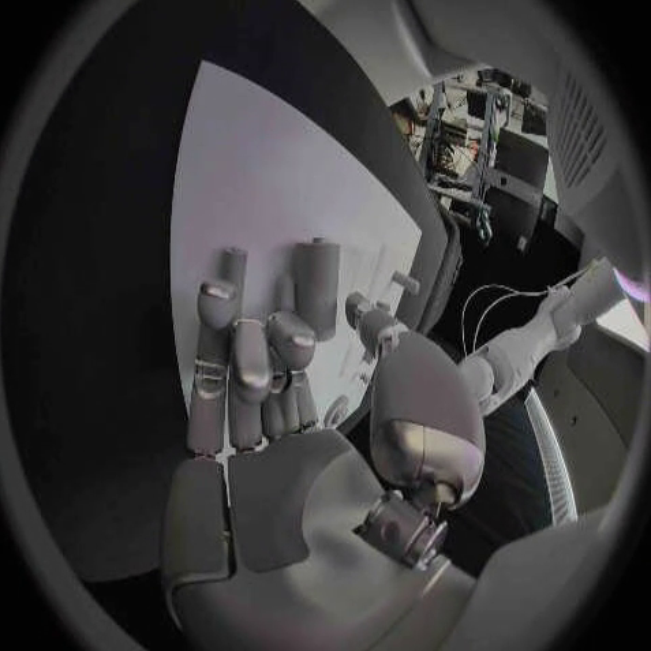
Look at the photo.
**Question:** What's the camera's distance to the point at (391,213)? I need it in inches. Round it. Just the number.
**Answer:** 8

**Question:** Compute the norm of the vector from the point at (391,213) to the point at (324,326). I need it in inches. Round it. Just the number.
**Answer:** 6

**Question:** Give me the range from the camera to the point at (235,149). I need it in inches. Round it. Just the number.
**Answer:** 3

